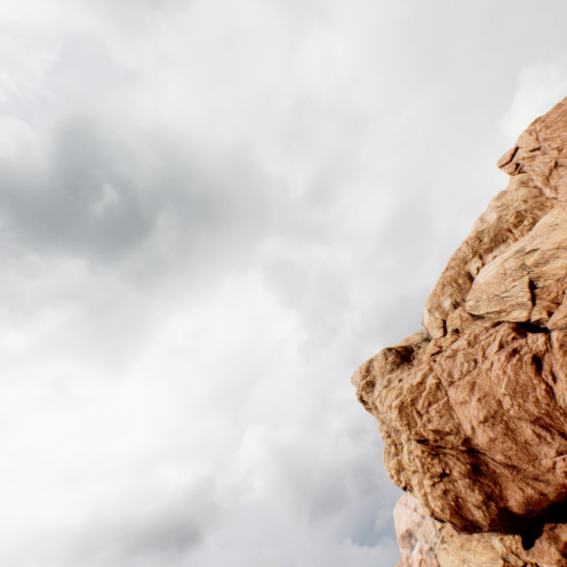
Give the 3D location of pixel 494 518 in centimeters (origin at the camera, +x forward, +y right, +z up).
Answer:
(2230, 1601, -1738)

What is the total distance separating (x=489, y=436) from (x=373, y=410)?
18770 millimetres

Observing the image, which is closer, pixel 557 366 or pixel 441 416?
pixel 557 366

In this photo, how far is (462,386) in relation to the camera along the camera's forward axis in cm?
2409

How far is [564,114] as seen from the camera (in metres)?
26.2

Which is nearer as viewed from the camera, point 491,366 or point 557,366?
point 557,366

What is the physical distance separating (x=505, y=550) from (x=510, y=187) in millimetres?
63477

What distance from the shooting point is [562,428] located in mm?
18731

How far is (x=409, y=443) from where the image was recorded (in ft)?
94.4

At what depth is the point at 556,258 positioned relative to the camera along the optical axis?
2436 cm

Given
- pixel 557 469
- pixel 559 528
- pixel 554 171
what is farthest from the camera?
pixel 554 171

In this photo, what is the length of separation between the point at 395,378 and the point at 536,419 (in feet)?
60.4

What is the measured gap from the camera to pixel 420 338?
41903 millimetres

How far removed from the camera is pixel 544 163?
27.8 m

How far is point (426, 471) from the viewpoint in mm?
25549

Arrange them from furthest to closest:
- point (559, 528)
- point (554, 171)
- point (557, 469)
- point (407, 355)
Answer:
point (407, 355) > point (554, 171) > point (559, 528) > point (557, 469)

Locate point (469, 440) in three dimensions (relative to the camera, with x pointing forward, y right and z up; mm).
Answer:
(23017, 14495, -11952)

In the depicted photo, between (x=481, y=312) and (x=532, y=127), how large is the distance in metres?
20.2

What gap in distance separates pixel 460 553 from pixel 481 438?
211ft

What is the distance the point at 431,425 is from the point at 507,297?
12.8 m

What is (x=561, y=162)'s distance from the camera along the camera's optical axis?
2623cm

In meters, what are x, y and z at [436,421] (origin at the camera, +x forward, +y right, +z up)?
(24.73, 12.85, -11.17)

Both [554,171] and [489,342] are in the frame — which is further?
[554,171]
